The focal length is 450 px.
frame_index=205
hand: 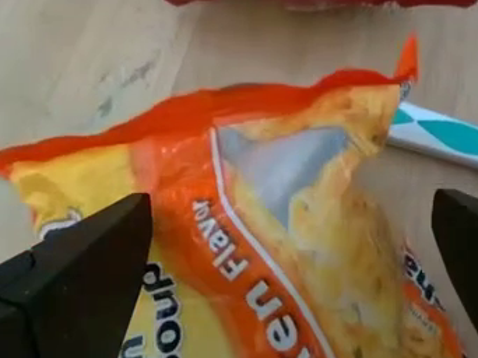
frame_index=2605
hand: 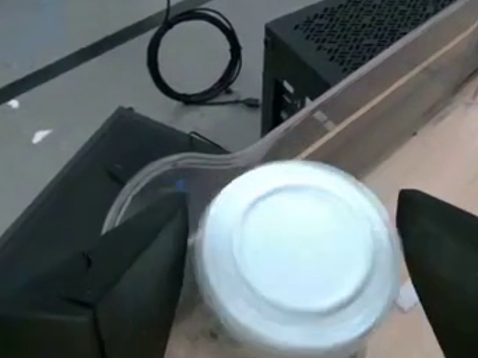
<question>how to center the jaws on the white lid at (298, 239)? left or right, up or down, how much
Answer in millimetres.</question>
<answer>Right by 1 mm, then down by 0 mm</answer>
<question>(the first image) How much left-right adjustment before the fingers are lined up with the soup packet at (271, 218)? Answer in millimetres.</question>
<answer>Left by 5 mm</answer>
